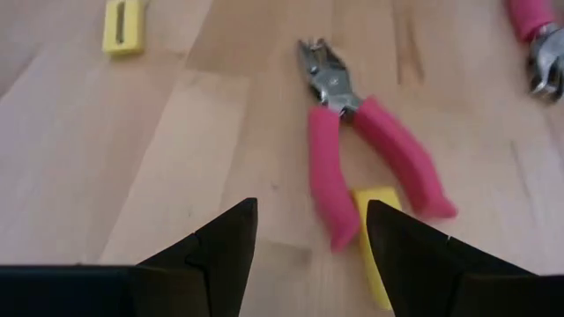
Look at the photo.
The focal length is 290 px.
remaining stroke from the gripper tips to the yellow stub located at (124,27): 0.122 m
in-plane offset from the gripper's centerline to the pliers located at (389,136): 0.045 m to the right, 0.016 m up
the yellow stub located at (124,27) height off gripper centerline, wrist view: 0.076 m up
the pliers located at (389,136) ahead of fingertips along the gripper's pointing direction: 0.051 m
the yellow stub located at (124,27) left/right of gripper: left
